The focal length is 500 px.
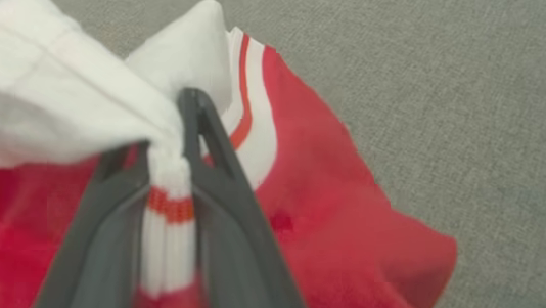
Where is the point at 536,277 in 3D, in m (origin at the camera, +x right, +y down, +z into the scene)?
(0.099, 0.046, 0.230)

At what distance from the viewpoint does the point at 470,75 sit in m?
0.295

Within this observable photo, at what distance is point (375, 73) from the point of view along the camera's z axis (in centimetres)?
28.9

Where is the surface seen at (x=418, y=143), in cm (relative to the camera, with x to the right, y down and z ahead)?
(6.7, -0.6, 26.2)

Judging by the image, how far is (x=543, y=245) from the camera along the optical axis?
24.0 centimetres

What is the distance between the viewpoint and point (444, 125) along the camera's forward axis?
270 millimetres

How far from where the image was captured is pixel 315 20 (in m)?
0.316

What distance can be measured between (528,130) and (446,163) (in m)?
0.051

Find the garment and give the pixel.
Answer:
(43,85)

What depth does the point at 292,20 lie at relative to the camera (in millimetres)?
316

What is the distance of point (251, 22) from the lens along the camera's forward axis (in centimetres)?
31.0

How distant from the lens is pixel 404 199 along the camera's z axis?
242mm
